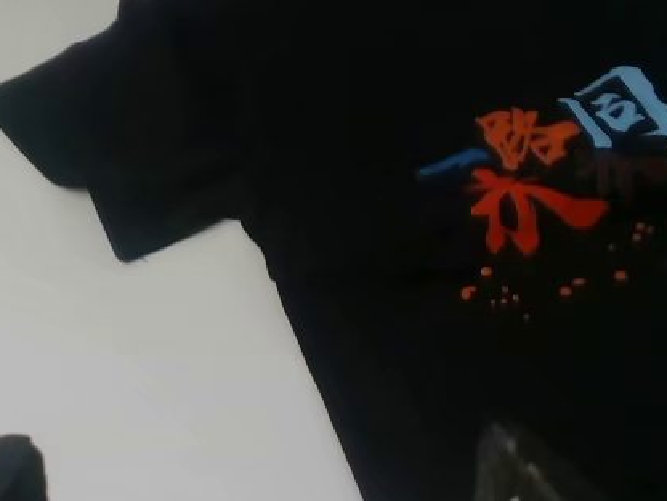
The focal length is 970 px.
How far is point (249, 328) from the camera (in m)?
0.467
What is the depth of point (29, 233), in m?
0.508
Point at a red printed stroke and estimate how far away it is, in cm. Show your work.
Location: (512, 130)
Edge pixels: (487, 142), (580, 129)
Span in pixels = √((580 - 487)² + (142 - 129)²) = 94 px
Actual span ≈ 5.0 cm
Depth = focal length × actual span / span in pixels = 970 × 5.0 / 94 = 51.6 cm
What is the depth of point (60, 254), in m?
0.499
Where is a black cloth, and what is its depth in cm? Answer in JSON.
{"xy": [462, 145], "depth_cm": 53.5}
